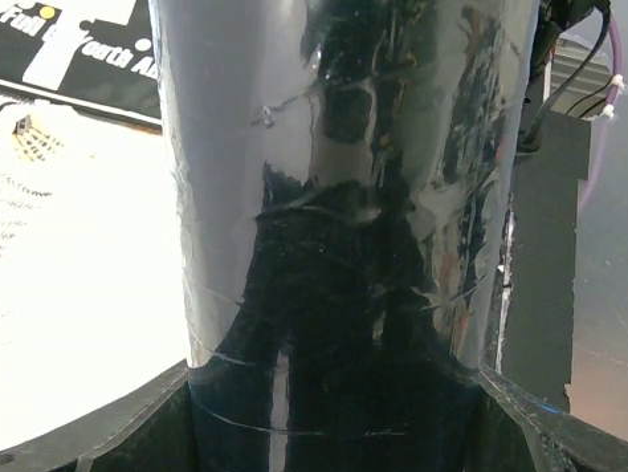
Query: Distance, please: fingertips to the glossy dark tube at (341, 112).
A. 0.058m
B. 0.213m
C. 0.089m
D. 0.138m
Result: C. 0.089m
